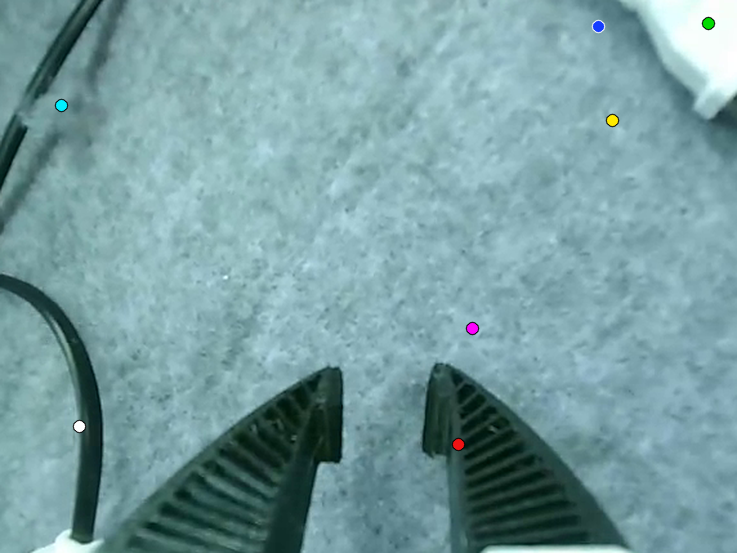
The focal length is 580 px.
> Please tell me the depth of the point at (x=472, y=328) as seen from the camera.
12.2 centimetres
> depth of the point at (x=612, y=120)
11.6 centimetres
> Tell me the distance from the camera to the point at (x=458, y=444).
9.9 centimetres
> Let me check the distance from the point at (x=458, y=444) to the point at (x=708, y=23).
9.0 centimetres
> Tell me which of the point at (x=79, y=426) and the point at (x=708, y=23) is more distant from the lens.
the point at (x=79, y=426)
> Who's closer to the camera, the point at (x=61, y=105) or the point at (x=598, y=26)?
the point at (x=598, y=26)
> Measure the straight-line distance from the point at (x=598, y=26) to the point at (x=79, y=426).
15.4 centimetres
